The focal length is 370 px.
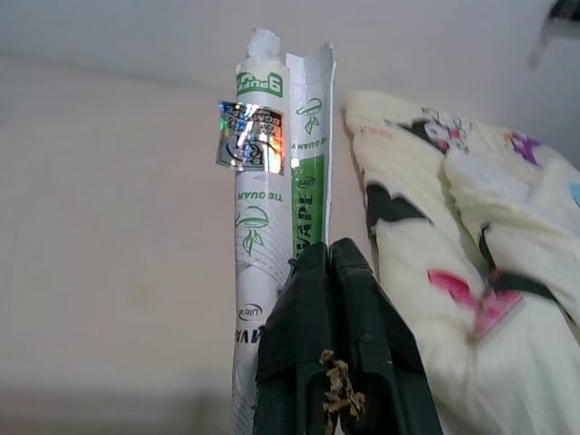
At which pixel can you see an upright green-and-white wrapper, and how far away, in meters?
[276,180], 0.124 meters

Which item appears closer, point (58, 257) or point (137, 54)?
point (58, 257)

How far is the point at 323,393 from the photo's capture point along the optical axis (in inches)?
2.45

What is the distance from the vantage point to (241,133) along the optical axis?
0.125 meters

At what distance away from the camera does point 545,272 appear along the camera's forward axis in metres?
0.424

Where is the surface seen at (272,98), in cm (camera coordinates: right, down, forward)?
(-0.7, -4.2, 13.4)

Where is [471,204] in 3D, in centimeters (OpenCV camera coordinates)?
(28.5, -1.3, 57.6)

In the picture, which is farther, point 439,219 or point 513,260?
point 439,219

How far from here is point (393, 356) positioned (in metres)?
0.066

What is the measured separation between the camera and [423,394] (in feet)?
0.202

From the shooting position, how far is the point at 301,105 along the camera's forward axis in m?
0.139

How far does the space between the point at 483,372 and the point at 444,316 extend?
8.0 centimetres

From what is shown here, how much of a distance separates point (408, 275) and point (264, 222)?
41.6cm

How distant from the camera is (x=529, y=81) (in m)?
0.997

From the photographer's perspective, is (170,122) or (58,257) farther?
(170,122)

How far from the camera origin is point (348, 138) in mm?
883

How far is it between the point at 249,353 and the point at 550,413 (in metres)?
0.387

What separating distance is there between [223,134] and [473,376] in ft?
1.213
